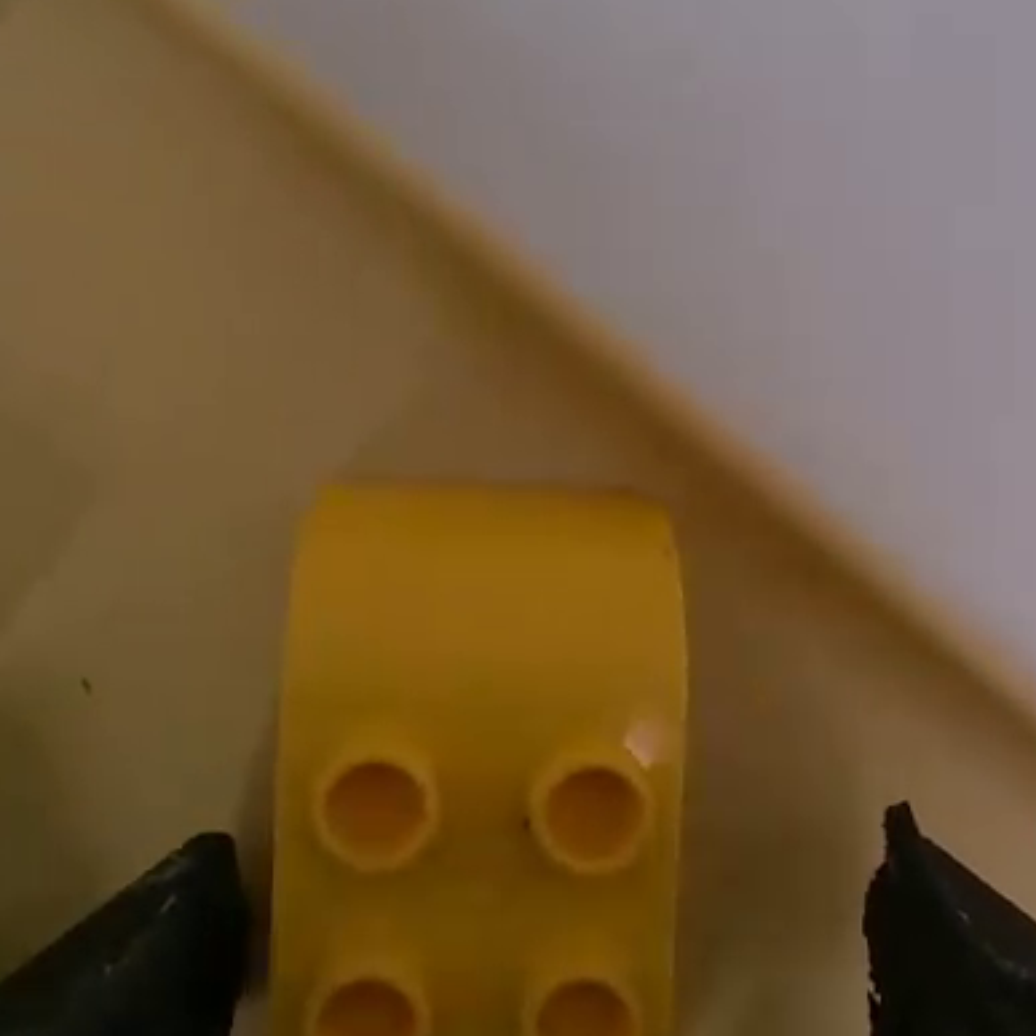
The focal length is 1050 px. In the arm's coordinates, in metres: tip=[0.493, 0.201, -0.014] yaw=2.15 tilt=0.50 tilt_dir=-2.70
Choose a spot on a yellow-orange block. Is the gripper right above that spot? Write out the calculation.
Yellow-orange block: at (477, 670)
Spot straight below the gripper: (553, 895)
Offset right in the picture ≈ -0.007 m
Offset up in the picture ≈ 0.022 m
Picture right, in the arm's axes = (cos(yaw), sin(yaw)) = (cos(2.15), sin(2.15)) = (-0.547, 0.837)
Picture up, in the arm's axes = (-sin(yaw), cos(yaw)) = (-0.837, -0.547)
Move = offset right · picture right + offset up · picture up = -0.007 · (-0.547, 0.837) + 0.022 · (-0.837, -0.547) = (-0.015, -0.018) m
New position = tip + move = (0.493, 0.201) + (-0.015, -0.018) = (0.478, 0.183) m
Distance to move = √((-0.015)² + (-0.018)²) = 0.023 m
Lined up (within 0.02 m)? 0.023 ≥ 0.02, so no
